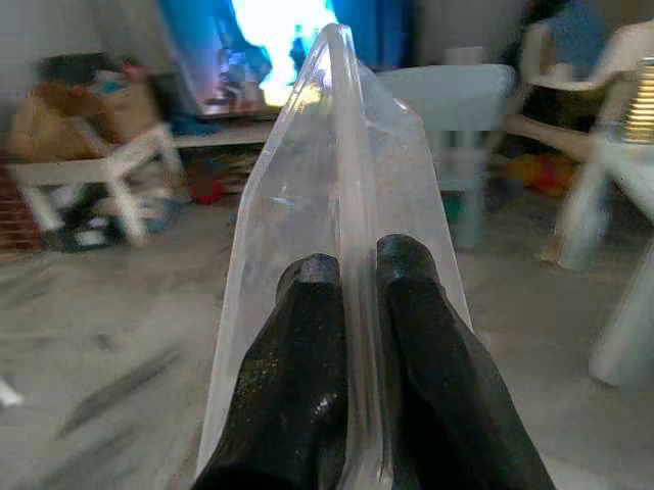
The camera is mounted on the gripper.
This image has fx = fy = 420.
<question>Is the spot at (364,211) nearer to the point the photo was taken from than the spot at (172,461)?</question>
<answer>Yes.</answer>
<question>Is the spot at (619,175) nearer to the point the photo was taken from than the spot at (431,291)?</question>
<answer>No.</answer>
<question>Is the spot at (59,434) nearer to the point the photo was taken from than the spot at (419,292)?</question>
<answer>No.</answer>
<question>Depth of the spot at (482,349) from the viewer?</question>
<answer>That's 6.6 cm.</answer>
